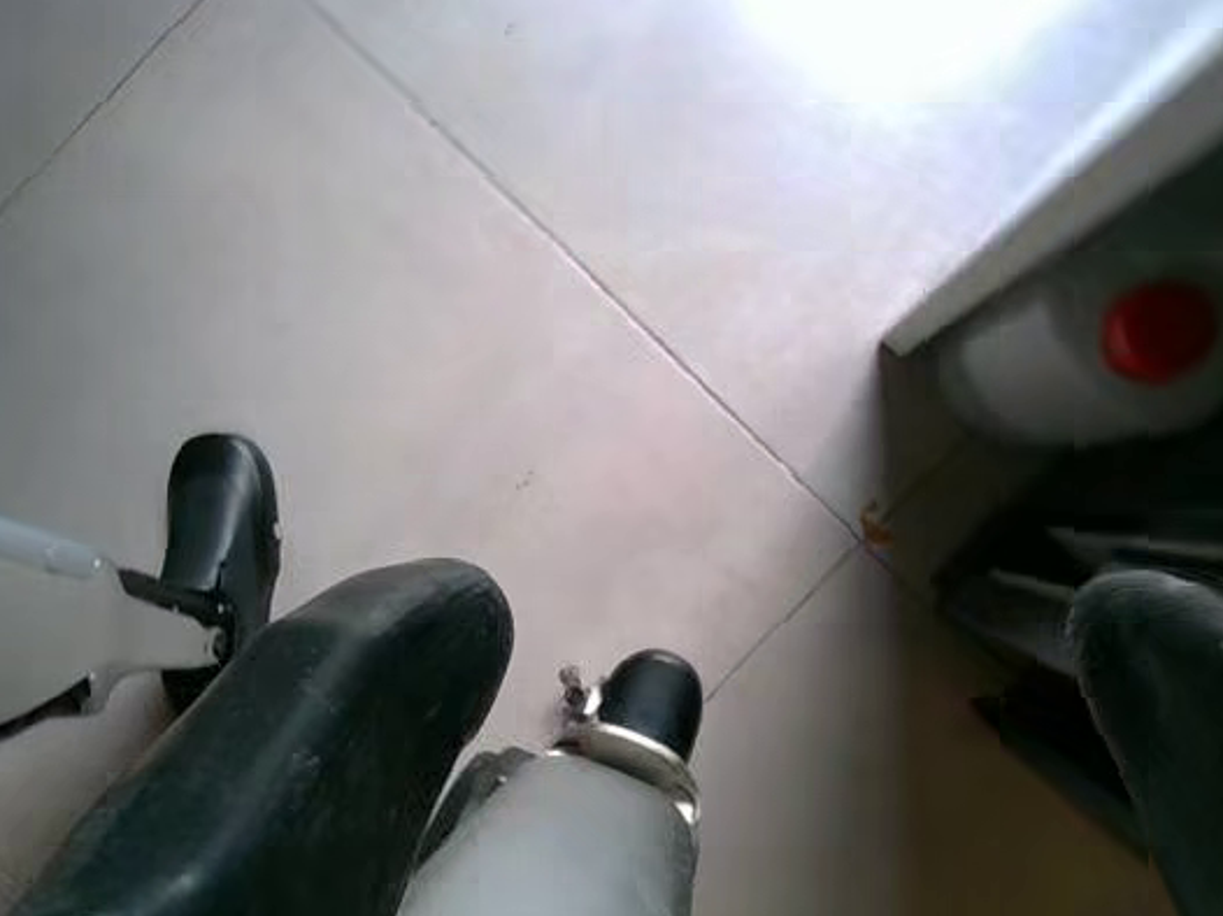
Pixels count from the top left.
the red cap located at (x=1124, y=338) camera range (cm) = 40
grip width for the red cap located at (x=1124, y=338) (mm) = 45
